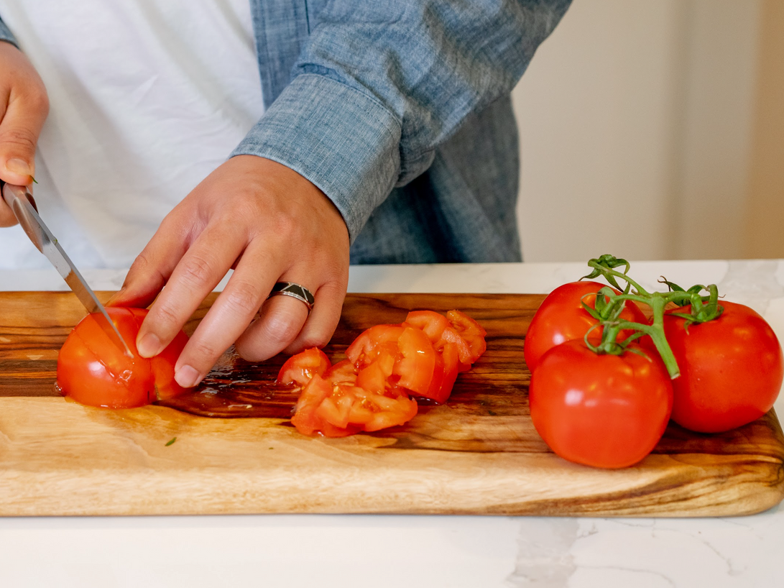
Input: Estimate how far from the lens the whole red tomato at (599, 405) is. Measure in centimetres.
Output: 70.0 centimetres.
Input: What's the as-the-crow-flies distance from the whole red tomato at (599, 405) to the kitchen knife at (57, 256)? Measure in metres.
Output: 0.325 metres.
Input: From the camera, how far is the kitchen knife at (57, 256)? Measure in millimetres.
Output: 809 millimetres.
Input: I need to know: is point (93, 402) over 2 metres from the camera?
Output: No.
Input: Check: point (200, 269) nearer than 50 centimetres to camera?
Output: No.
